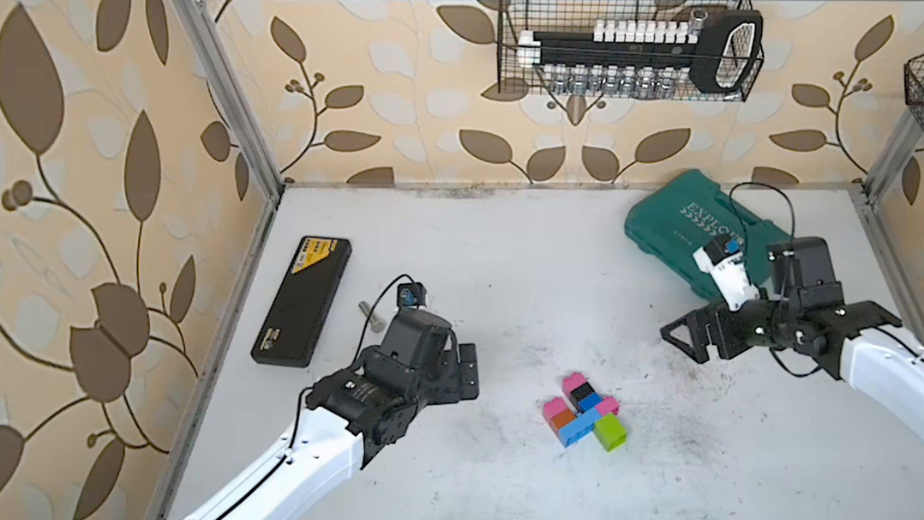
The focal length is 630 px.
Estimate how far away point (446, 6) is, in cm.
98.1
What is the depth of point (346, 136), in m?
1.179
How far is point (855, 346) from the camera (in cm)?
59.5
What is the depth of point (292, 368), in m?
0.984
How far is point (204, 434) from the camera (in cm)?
93.8
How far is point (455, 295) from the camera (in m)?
0.639
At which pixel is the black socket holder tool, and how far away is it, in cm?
(719, 51), 84.9 cm
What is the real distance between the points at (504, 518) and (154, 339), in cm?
56.0
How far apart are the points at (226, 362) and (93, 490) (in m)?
0.259
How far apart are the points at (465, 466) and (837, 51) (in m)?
0.886
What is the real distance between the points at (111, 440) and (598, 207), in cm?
84.6
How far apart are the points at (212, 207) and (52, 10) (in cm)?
39.1
